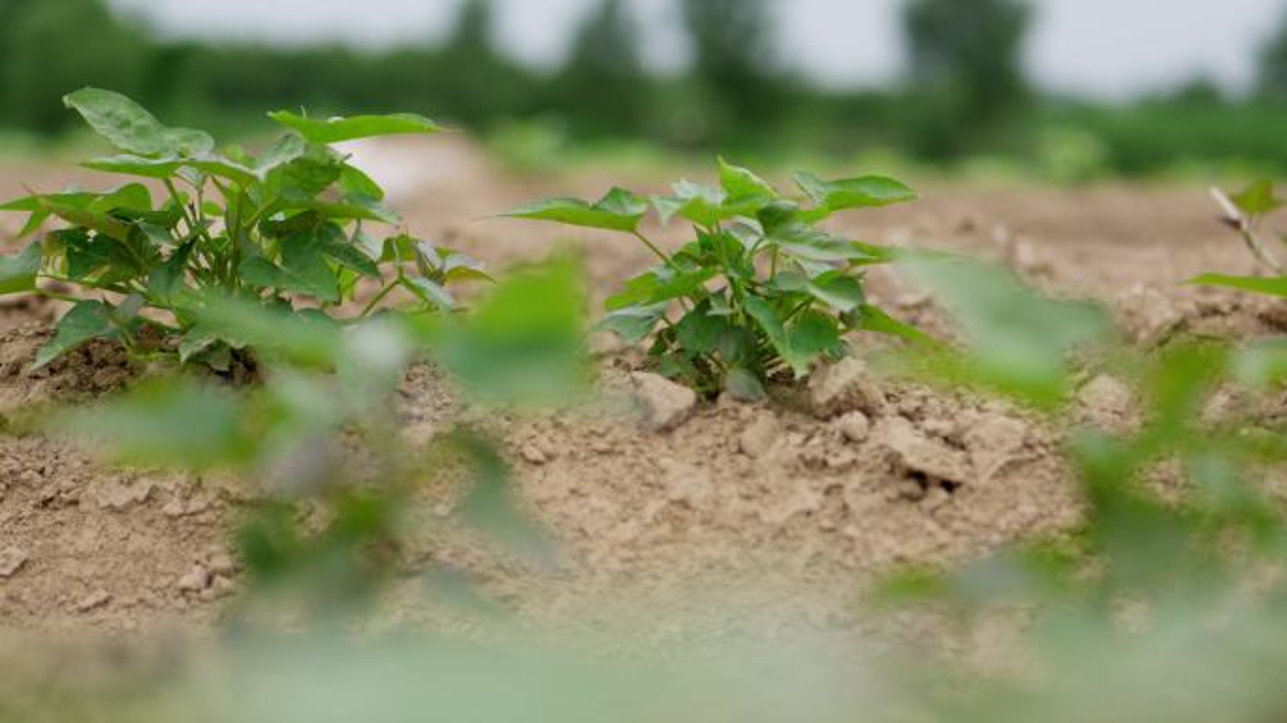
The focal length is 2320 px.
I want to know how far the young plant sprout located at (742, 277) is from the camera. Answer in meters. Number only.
1.40
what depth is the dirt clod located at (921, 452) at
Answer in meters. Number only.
1.35
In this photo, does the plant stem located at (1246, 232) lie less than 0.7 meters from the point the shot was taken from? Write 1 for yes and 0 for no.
0
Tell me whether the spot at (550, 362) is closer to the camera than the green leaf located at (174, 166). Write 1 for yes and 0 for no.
1
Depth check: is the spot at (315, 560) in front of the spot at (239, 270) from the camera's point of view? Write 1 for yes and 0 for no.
1
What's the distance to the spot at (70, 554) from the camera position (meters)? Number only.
1.39
